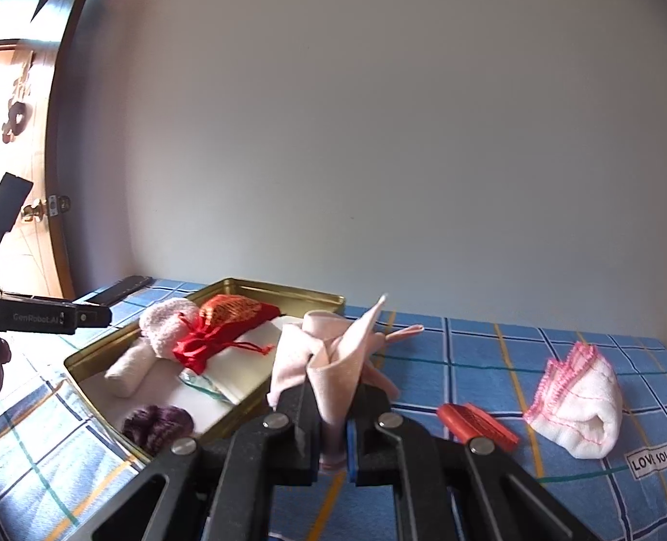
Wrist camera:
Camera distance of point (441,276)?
15.9 inches

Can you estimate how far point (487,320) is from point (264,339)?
12.8 inches

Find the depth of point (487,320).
15.6 inches

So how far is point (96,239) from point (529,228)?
38.1 inches

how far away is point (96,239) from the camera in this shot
24.5 inches

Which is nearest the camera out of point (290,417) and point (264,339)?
point (290,417)

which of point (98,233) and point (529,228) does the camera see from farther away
point (98,233)

